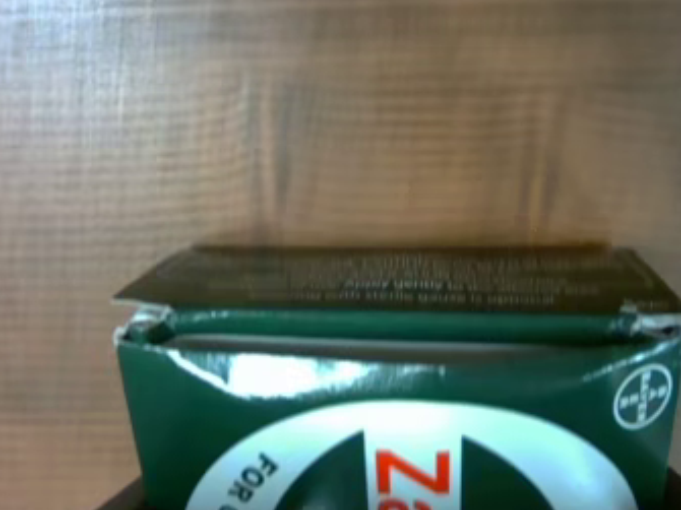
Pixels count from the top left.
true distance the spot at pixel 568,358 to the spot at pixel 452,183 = 3.3 cm
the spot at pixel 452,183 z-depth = 9.0 cm
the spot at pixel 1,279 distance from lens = 10.1 cm
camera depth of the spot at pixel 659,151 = 8.5 cm
